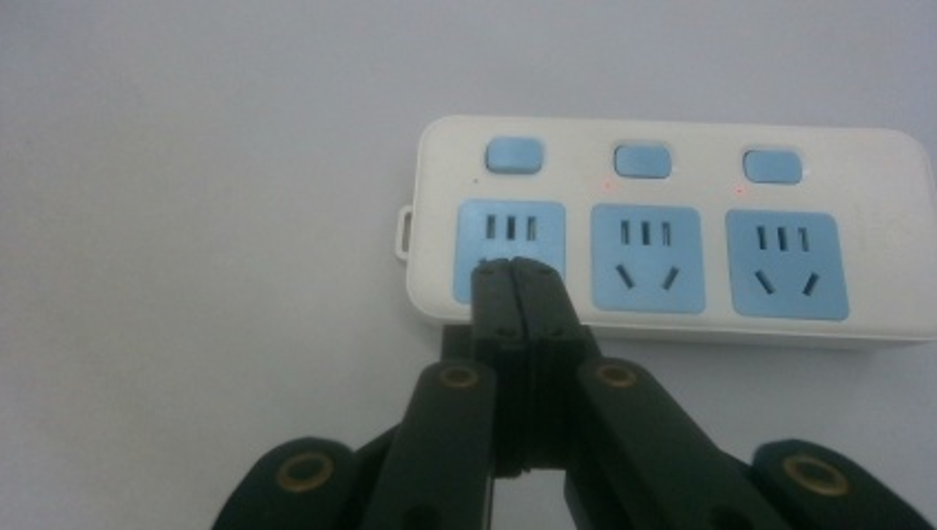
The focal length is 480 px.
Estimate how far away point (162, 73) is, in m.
0.207
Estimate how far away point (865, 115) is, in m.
0.191
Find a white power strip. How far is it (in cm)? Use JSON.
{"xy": [723, 232], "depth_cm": 14.9}
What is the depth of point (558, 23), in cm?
20.7
